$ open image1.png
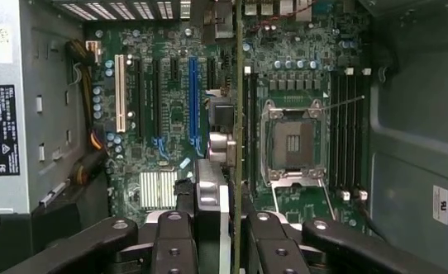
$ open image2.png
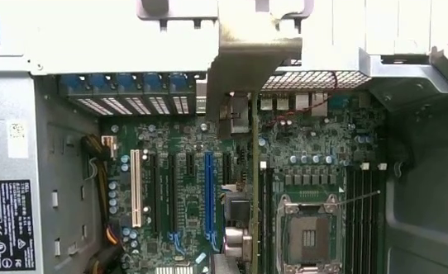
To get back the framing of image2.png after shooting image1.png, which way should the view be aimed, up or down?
Up
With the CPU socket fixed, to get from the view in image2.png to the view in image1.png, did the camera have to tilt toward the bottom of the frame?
Yes
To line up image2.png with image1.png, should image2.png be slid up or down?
Up
